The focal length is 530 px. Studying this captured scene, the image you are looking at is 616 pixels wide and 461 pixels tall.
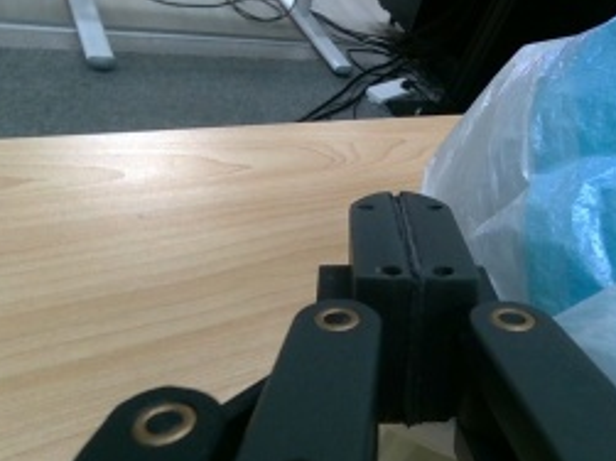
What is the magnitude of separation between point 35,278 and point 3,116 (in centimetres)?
113.8

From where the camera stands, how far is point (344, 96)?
174.1cm

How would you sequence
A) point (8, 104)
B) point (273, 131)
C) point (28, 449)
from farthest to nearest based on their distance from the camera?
point (8, 104), point (273, 131), point (28, 449)

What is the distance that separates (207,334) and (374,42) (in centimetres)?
193.7

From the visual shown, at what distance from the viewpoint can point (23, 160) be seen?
338 mm

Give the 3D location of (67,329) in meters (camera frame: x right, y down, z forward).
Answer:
(-0.115, 0.048, 0.268)

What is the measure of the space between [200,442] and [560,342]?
47mm

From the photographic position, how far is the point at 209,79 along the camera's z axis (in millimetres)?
1592

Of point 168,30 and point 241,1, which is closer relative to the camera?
point 168,30

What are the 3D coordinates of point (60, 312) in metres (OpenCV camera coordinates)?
(-0.121, 0.041, 0.273)

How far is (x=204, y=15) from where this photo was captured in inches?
72.49

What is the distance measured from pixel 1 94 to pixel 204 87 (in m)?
0.493

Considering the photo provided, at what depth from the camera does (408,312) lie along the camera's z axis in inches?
3.31

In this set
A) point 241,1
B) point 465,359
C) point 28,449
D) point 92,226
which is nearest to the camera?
point 465,359

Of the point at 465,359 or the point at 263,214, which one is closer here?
the point at 465,359

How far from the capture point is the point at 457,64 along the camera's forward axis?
167.4 centimetres

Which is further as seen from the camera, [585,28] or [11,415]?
[585,28]

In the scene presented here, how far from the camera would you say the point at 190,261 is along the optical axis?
31.6cm

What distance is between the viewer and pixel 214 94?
154.9 cm

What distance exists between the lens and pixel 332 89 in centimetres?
175.2

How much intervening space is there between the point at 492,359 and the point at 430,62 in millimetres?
1915

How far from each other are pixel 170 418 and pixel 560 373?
47 millimetres

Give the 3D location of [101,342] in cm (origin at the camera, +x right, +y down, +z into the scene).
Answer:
(-9.9, 5.5, 26.8)
